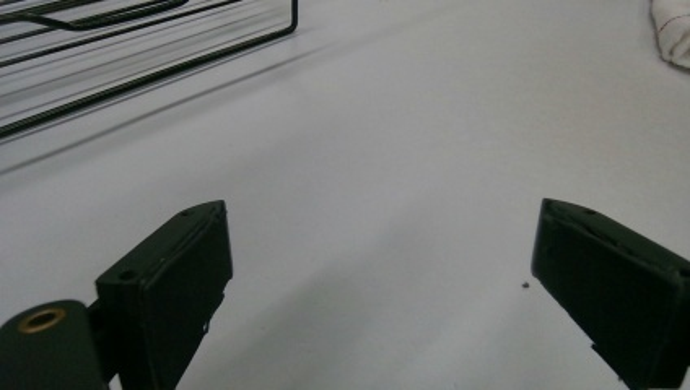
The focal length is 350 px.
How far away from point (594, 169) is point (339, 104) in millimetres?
146

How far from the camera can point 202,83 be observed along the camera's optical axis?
209mm

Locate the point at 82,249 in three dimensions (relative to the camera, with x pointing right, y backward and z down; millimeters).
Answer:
(-110, -146, 23)

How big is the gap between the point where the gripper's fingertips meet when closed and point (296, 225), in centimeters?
5.6

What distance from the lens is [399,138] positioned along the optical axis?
19.5 cm

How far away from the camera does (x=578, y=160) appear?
19.5cm

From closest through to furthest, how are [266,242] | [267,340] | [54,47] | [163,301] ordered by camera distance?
[163,301]
[267,340]
[266,242]
[54,47]

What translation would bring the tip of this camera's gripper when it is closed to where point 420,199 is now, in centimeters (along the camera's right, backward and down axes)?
(2.7, -5.9, -0.6)

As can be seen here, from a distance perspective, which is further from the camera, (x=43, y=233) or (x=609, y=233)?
(x=43, y=233)

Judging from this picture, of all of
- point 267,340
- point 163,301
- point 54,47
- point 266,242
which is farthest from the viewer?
point 54,47

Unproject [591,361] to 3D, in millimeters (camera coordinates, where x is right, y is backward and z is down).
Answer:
(94, -134, 64)

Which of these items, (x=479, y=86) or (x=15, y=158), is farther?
(x=479, y=86)

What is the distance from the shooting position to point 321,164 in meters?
0.180

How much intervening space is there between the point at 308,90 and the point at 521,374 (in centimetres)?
17.7

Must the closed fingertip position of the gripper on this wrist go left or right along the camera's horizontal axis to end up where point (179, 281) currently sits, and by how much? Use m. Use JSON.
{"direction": "left", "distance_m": 0.043}

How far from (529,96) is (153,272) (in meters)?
0.234

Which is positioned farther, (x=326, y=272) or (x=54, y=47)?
(x=54, y=47)

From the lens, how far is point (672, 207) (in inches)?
7.09

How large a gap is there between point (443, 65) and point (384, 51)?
41mm

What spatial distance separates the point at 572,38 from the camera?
26.8 centimetres

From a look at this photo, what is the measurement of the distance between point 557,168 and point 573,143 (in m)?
0.025

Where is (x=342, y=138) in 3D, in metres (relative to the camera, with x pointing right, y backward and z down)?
(-0.002, -0.192, -0.031)

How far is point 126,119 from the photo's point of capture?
0.620 ft

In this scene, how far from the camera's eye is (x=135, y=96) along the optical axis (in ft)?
0.655

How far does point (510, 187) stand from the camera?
7.10 inches

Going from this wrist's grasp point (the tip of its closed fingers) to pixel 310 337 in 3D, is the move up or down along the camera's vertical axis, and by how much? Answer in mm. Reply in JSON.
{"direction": "down", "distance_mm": 46}

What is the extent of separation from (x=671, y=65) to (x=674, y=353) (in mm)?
292
